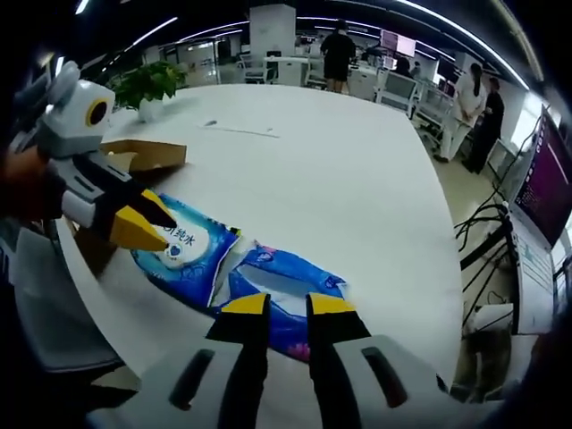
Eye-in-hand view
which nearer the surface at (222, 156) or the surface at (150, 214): The surface at (150, 214)
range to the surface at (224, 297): 7 inches
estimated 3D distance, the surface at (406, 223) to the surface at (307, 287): 9 inches
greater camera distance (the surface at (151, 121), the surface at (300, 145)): The surface at (151, 121)
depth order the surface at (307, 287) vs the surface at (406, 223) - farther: The surface at (406, 223)
